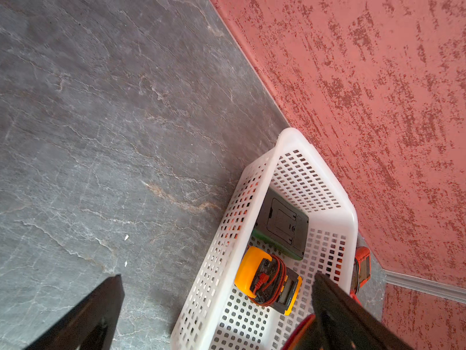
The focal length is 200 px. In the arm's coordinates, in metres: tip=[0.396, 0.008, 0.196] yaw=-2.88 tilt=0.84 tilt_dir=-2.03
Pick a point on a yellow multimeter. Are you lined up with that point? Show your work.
Yellow multimeter: pixel (266, 280)
Spot straight below the gripper: (128, 234)
Gap right in the picture ≈ 0.184 m
Gap up in the picture ≈ -0.073 m
Picture right, in the arm's axes = (cos(yaw), sin(yaw)) = (cos(-2.88), sin(-2.88)) = (-0.966, -0.259)
Picture up, in the arm's axes = (-sin(yaw), cos(yaw)) = (0.259, -0.966)
Move = gap right × picture right + gap up × picture up = 0.184 × (-0.966, -0.259) + (-0.073) × (0.259, -0.966) = (-0.197, 0.023) m
Target = tip + move = (0.396, 0.008) + (-0.197, 0.023) = (0.199, 0.031) m
Length of the move = √((-0.197)² + 0.023²) = 0.198 m
Lined up (within 0.02 m)? 0.198 ≥ 0.02, so no
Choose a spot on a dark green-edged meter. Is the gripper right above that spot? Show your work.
Dark green-edged meter: pixel (283, 224)
Spot straight below the gripper: (128, 234)
Gap right in the picture ≈ 0.245 m
Gap up in the picture ≈ 0.000 m
Picture right, in the arm's axes = (cos(yaw), sin(yaw)) = (cos(-2.88), sin(-2.88)) = (-0.966, -0.259)
Picture up, in the arm's axes = (-sin(yaw), cos(yaw)) = (0.259, -0.966)
Move = gap right × picture right + gap up × picture up = 0.245 × (-0.966, -0.259) + 0.000 × (0.259, -0.966) = (-0.237, -0.063) m
Target = tip + move = (0.396, 0.008) + (-0.237, -0.063) = (0.159, -0.055) m
Length of the move = √((-0.237)² + (-0.063)²) = 0.245 m
Lined up (within 0.02 m)? 0.245 ≥ 0.02, so no
